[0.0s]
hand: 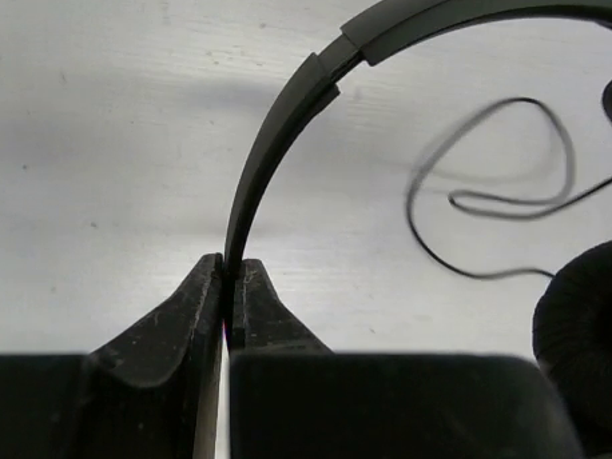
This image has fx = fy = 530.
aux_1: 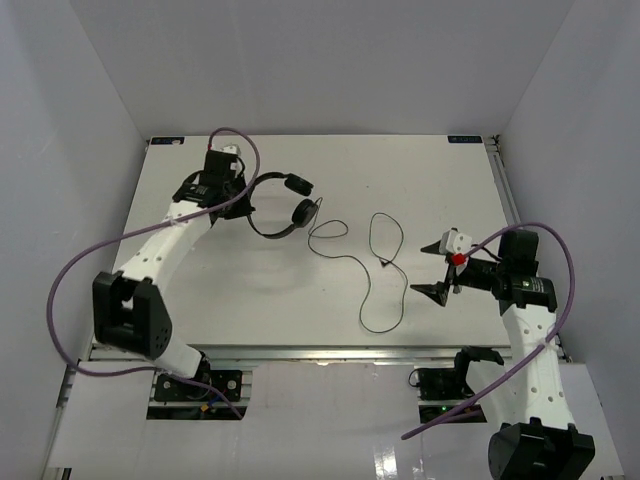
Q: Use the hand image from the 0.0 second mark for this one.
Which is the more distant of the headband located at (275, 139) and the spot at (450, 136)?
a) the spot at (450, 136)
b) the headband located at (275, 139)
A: a)
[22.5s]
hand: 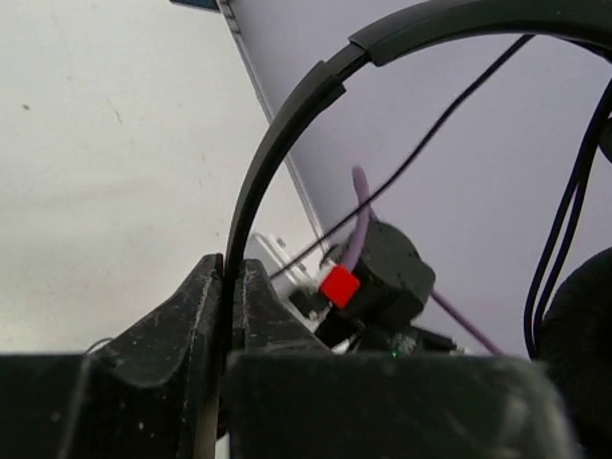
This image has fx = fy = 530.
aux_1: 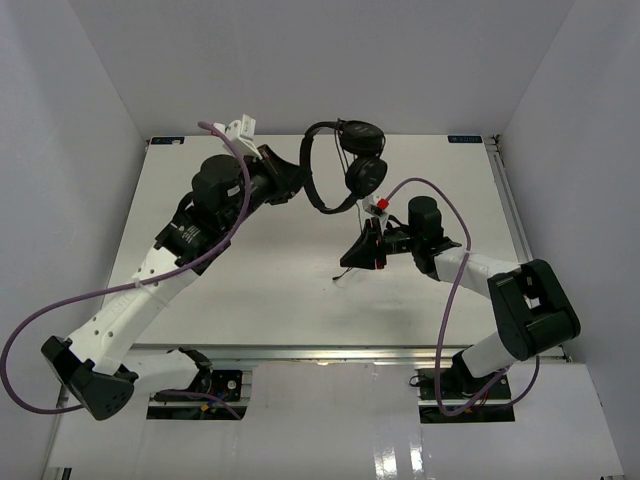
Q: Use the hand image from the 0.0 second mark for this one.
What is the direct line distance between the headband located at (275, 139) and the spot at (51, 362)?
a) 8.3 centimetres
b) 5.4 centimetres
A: a)
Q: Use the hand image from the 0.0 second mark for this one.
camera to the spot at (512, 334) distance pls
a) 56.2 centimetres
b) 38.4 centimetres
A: b)
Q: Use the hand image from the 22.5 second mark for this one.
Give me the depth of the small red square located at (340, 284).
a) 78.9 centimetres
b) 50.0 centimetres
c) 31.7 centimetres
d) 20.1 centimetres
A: c)
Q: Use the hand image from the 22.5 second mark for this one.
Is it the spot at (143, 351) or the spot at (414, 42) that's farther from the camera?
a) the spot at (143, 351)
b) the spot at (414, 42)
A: b)
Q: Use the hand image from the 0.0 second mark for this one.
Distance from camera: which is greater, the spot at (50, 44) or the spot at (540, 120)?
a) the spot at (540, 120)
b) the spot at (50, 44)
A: a)
